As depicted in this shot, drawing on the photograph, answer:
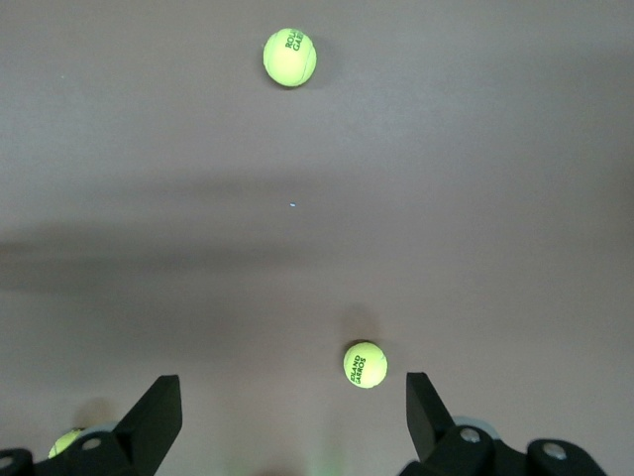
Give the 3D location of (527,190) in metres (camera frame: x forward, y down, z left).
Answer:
(0.574, -0.073, -0.314)

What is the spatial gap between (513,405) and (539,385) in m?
0.056

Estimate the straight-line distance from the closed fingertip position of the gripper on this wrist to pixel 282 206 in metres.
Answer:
0.430

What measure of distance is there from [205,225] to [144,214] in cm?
9.4

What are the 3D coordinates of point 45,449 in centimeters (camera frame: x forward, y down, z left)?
(68.5, 37.8, 49.4)

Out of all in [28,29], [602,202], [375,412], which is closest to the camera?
[28,29]

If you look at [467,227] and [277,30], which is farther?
[467,227]

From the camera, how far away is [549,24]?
51.8 cm

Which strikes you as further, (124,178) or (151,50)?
(124,178)

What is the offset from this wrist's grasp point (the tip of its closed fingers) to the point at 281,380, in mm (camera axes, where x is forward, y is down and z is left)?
(488, 180, 53)

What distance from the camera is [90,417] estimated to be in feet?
2.194

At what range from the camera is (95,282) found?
606 millimetres

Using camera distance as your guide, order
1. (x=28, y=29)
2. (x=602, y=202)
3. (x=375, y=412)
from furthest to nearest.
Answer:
(x=375, y=412) → (x=602, y=202) → (x=28, y=29)

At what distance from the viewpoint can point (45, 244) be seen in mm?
589

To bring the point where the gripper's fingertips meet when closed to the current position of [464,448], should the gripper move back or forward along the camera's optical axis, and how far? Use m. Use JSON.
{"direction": "back", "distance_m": 0.065}

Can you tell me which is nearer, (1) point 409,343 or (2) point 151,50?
(2) point 151,50

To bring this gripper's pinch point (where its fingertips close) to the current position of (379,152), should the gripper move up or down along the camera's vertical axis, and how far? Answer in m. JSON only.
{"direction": "up", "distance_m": 0.187}

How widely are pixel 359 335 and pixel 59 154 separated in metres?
0.533

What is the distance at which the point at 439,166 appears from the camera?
56.4 centimetres

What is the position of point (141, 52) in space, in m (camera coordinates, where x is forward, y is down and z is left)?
(0.523, -0.258, 0.245)

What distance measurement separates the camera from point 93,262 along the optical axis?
59.7cm

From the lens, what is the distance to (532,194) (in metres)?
0.575

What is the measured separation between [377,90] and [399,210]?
0.576 feet

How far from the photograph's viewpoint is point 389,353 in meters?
0.641

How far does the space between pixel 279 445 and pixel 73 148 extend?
59.5cm

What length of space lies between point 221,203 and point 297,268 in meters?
0.152

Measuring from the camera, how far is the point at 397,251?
1.957ft
